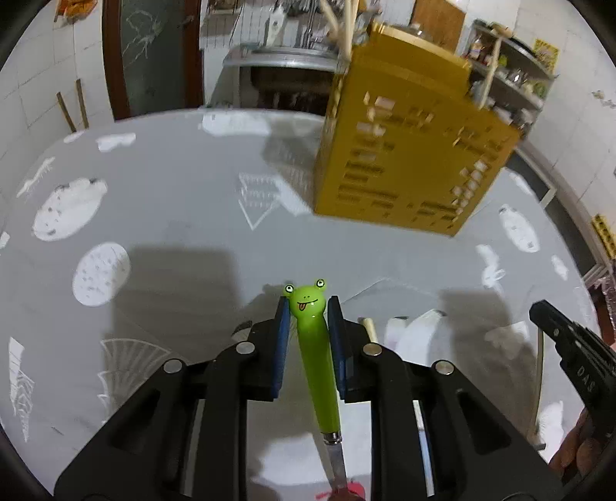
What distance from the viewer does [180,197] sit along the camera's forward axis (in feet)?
0.611

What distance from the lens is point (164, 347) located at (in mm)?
116

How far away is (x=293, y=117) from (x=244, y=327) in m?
0.277

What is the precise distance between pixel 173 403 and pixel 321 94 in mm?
1042

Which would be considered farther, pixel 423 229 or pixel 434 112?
pixel 423 229

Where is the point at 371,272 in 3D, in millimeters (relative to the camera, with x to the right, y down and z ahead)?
(47, 20, 172)

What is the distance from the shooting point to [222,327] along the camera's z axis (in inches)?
5.22

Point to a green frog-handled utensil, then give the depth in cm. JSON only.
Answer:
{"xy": [318, 366], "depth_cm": 10.2}

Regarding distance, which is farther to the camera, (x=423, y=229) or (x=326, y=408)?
(x=423, y=229)

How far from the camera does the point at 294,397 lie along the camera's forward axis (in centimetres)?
11.4

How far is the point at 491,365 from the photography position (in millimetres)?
133

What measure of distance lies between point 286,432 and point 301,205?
0.169 meters

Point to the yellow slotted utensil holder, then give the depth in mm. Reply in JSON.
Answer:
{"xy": [404, 166], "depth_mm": 158}

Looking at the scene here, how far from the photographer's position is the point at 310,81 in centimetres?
78.6

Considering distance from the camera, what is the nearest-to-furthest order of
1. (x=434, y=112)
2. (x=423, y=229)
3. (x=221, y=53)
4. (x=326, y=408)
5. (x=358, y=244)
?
(x=326, y=408)
(x=434, y=112)
(x=358, y=244)
(x=423, y=229)
(x=221, y=53)

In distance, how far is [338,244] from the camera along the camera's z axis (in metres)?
0.183

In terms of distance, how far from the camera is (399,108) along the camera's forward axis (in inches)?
4.83

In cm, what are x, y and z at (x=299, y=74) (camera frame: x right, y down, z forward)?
(-3.4, -66.2, 75.2)

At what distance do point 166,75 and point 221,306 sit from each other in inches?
59.60
